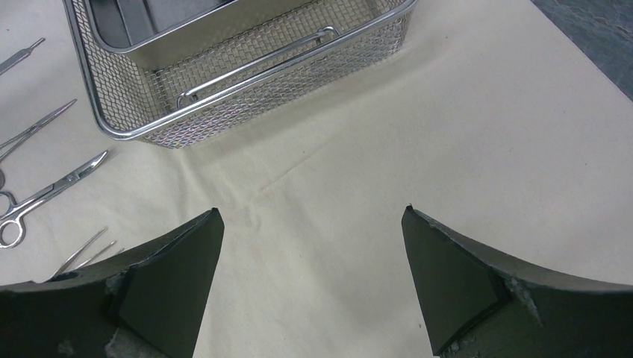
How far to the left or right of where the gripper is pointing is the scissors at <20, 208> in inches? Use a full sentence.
Seen from the wrist camera, the scissors at <20, 208> are offset from the fingertips by 10.9 inches to the left.
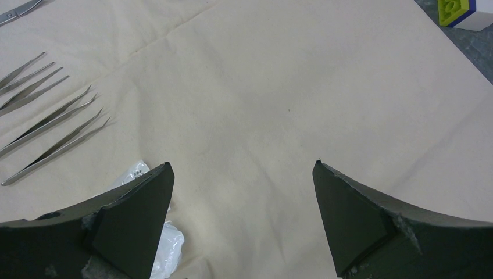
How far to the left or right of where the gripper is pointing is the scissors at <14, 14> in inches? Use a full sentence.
Seen from the wrist camera, the scissors at <14, 14> are offset from the fingertips by 10.2 inches to the left.
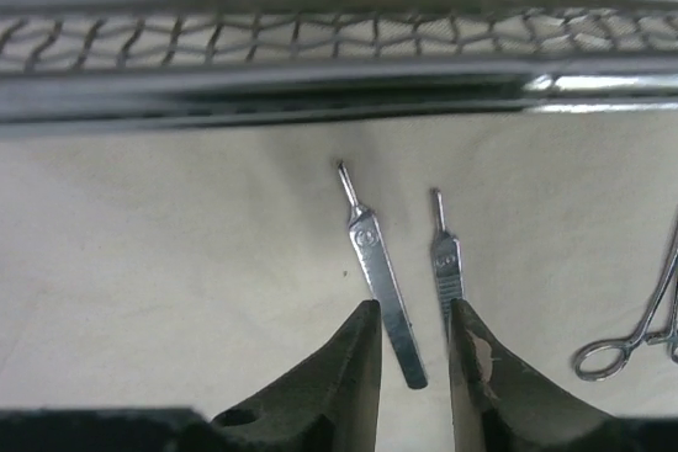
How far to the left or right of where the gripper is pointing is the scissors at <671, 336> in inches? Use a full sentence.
Seen from the wrist camera, the scissors at <671, 336> are offset from the fingertips by 4.2 inches to the right.
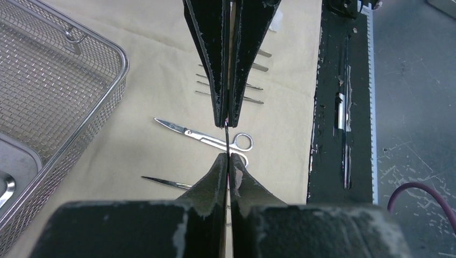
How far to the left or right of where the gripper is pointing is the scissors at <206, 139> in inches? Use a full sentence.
Seen from the wrist camera, the scissors at <206, 139> are offset from the fingertips by 1.2 inches to the left.
